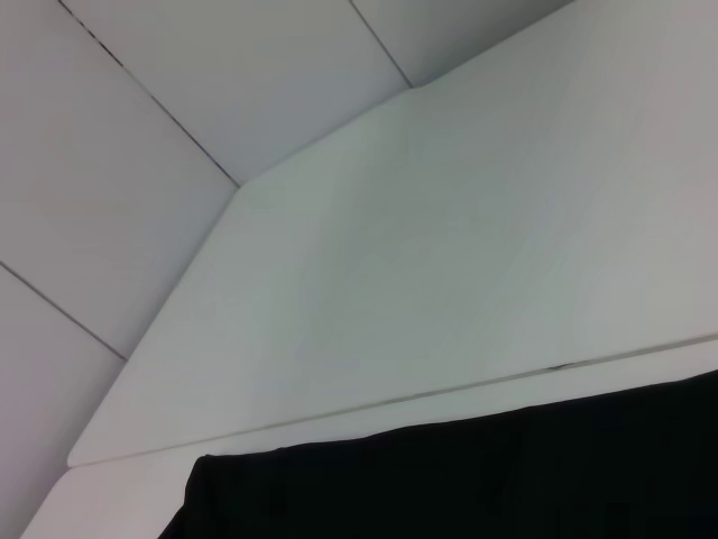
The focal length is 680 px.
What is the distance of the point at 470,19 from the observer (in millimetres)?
915

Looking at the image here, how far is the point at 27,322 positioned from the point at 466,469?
2.349ft

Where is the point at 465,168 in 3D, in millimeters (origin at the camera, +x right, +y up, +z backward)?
(106, 110, -726)

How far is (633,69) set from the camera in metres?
0.65

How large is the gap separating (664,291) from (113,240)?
0.83m

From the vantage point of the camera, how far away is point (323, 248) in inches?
32.26

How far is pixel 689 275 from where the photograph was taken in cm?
42.9

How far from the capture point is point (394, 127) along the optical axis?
0.95m

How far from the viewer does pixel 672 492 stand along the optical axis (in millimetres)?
339

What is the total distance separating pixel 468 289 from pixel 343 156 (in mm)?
483

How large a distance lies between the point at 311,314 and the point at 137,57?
0.60 m

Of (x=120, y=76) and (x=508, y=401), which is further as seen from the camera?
(x=120, y=76)

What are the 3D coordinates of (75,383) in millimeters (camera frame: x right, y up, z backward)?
(-404, -155, -955)

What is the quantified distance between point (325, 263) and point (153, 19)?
1.683 feet

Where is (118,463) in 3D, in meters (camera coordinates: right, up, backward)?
(-0.281, -0.218, -0.780)

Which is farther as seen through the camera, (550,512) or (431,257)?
(431,257)

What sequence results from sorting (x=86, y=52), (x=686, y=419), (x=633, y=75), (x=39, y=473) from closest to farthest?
(x=686, y=419) < (x=633, y=75) < (x=39, y=473) < (x=86, y=52)

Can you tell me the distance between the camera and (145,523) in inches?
25.49

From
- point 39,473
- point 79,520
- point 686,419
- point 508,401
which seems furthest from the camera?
point 39,473

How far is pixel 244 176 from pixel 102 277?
323 mm

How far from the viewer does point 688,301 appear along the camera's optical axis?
16.37 inches

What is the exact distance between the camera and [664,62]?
0.62 meters

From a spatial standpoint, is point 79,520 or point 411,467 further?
point 79,520
